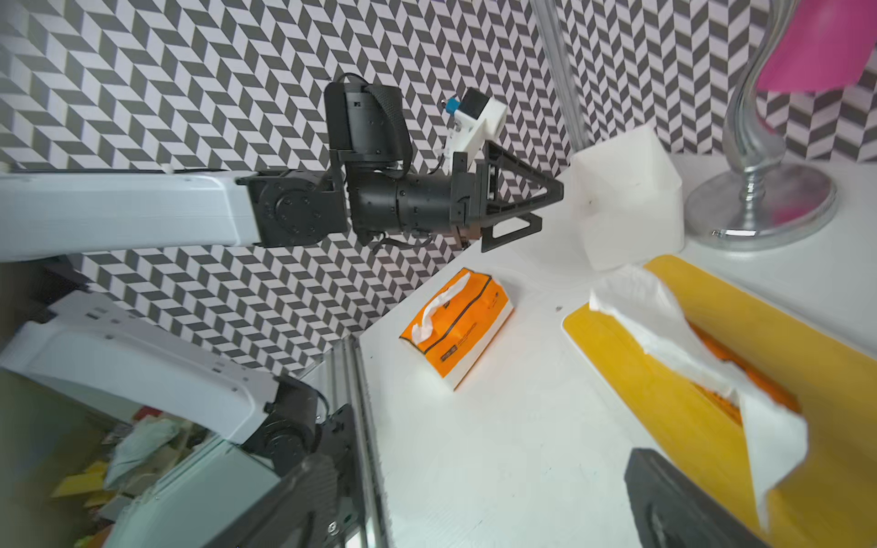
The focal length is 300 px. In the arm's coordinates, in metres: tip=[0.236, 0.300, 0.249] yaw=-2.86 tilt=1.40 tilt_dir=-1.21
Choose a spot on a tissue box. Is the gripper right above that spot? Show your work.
Tissue box: pixel (452, 329)
Going straight down, the gripper lands: below the picture
Error right in the picture ≈ -0.100 m
Error up in the picture ≈ 0.260 m
Picture right, in the arm's axes = (cos(yaw), sin(yaw)) = (cos(-2.86), sin(-2.86)) = (-0.961, -0.278)
Picture up, in the arm's axes = (-sin(yaw), cos(yaw)) = (0.278, -0.961)
Move = error right × picture right + error up × picture up = -0.100 × (-0.961, -0.278) + 0.260 × (0.278, -0.961) = (0.168, -0.222) m
Target = tip + move = (0.236, 0.300) + (0.168, -0.222) = (0.404, 0.078) m
Length of the move = √(0.168² + (-0.222)²) = 0.278 m
Lined up (within 0.02 m)? 0.278 ≥ 0.02, so no
